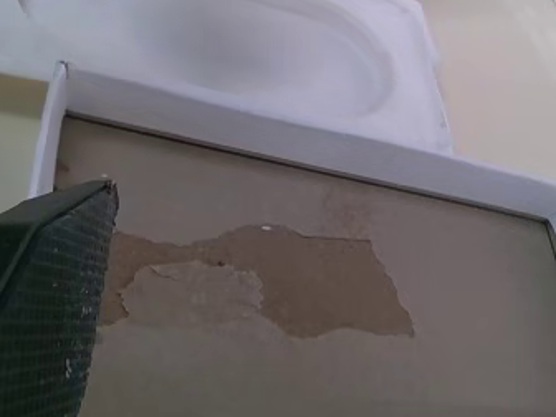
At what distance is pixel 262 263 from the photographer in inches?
7.65

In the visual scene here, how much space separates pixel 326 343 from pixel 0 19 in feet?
0.448

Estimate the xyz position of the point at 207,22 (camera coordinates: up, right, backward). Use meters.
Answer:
(0.068, -0.026, -0.234)

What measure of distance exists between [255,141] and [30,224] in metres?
0.137

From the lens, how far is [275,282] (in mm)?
193

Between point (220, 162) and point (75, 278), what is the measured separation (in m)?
0.126

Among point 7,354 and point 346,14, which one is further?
point 346,14

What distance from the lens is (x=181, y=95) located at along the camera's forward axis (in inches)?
7.64

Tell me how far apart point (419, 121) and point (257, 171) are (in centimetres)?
7.2

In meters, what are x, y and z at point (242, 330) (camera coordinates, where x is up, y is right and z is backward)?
(-0.033, -0.010, -0.181)

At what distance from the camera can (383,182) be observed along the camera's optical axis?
226 mm

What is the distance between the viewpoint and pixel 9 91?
0.631 feet

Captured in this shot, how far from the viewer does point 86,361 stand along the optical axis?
8.8cm

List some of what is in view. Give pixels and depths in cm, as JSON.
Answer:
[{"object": "tray", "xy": [310, 300], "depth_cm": 19.4}]

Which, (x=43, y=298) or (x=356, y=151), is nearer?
(x=43, y=298)

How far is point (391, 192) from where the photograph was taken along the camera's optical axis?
0.749ft

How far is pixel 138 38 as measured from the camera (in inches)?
8.50

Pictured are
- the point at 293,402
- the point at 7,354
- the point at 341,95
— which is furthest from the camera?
the point at 341,95
